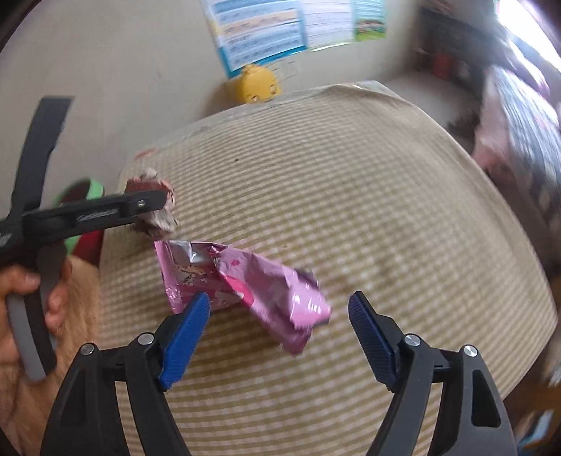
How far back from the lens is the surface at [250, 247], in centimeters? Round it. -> Around 21cm.
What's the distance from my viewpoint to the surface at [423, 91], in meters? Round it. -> Looks like 1.21m.
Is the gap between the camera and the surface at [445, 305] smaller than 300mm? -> yes
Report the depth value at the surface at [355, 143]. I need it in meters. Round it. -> Estimated at 0.26m.
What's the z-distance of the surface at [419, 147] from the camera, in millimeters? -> Looks like 246mm.
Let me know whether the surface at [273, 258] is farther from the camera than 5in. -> yes
